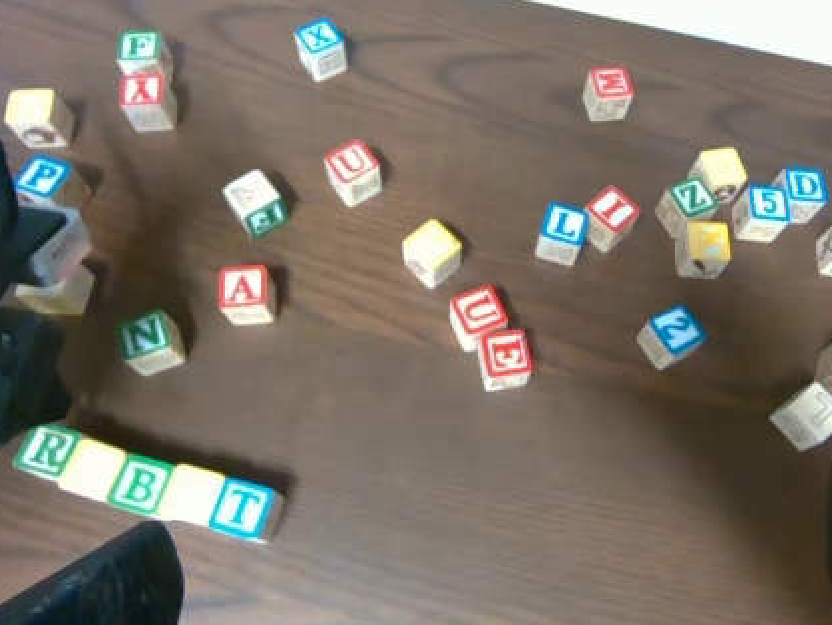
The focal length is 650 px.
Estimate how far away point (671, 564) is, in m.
0.407
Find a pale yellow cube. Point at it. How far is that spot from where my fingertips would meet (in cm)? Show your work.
Where the fingertips would meet: pixel (488, 570), depth ≈ 9.5 cm
Pale yellow cube: pixel (94, 464), depth ≈ 37.5 cm
Ahead = object depth - fingertip depth = 37.5 - 9.5 = 28.0 cm
Right of the fingertips ≈ -23.1 cm
Down from the fingertips ≈ 4.2 cm
Total distance = sqrt(ahead^2 + right^2 + down^2) = sqrt(28.0^2 + (-23.1)^2 + 4.2^2) = 36.5 cm
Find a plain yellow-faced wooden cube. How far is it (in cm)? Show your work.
Pixel: (192, 492)
Opposite edges: (183, 520), (201, 467)
Span in pixels = sqrt((201 - 183)^2 + (520 - 467)^2) = 56 px
Real span ≈ 3.1 cm
Depth = focal length * real span / span in pixels = 650 * 3.1 / 56 = 36.0 cm
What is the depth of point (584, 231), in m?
0.461
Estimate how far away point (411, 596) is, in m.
0.389
